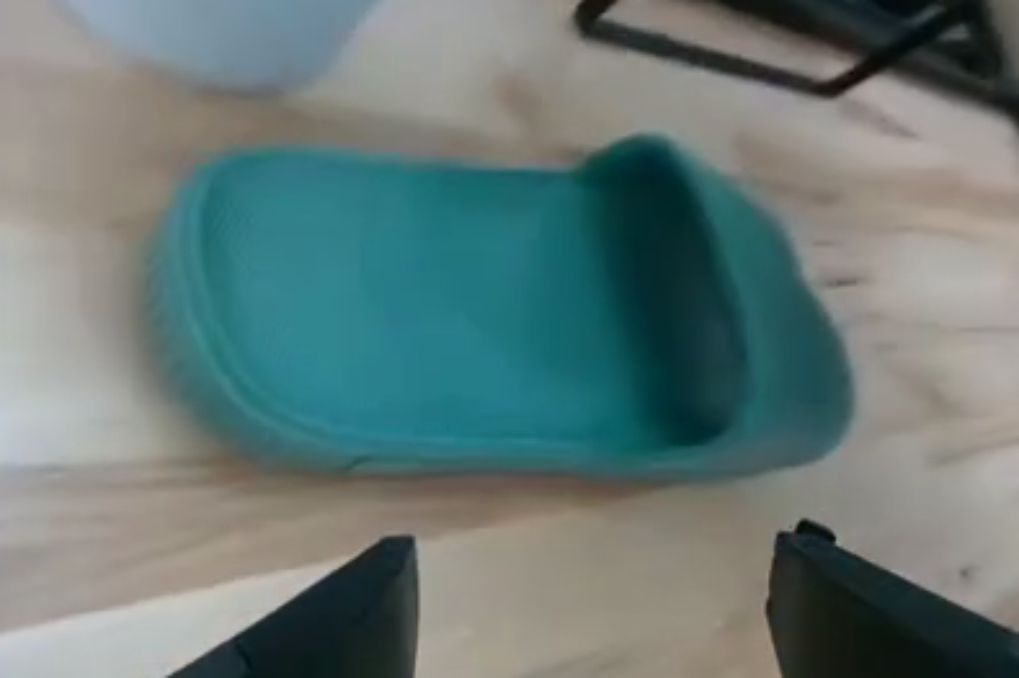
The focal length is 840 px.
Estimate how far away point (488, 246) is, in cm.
24.3
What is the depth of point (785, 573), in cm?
10.1
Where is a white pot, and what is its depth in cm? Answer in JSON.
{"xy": [236, 16], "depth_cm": 20.2}
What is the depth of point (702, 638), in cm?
29.1
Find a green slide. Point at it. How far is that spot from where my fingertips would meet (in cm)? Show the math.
Where the fingertips would meet: at (589, 569), depth ~ 11.0 cm
Green slide: at (432, 315), depth ~ 22.8 cm
Ahead = object depth - fingertip depth = 22.8 - 11.0 = 11.8 cm
Right of the fingertips ~ -3.2 cm
Down from the fingertips ~ -4.8 cm
Total distance = sqrt(ahead**2 + right**2 + down**2) = sqrt(11.8**2 + (-3.2)**2 + (-4.8)**2) = 13.1 cm
